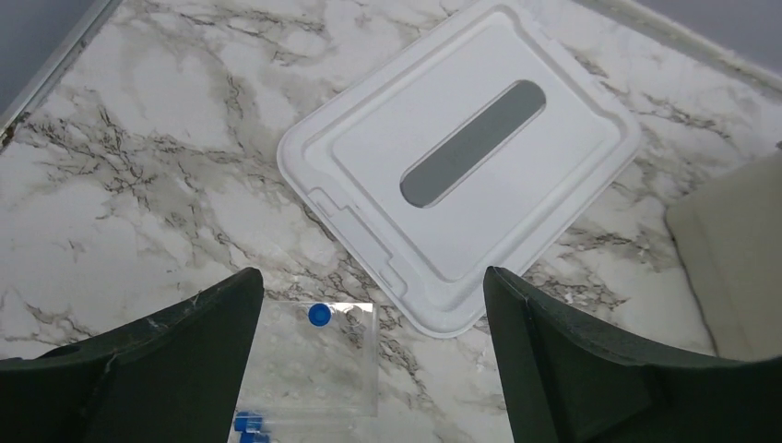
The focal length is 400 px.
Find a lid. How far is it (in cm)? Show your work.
Pixel: (449, 163)
Opposite edges: (386, 64), (545, 246)
Size in pixels = sqrt((545 - 386)^2 + (246 - 64)^2) = 242 px
Real size: about 20.9 cm
Depth = focal length * real size / size in pixels = 400 * 20.9 / 242 = 34.5 cm
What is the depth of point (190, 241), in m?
0.307
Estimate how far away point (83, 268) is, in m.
0.292
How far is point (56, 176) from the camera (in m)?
0.304
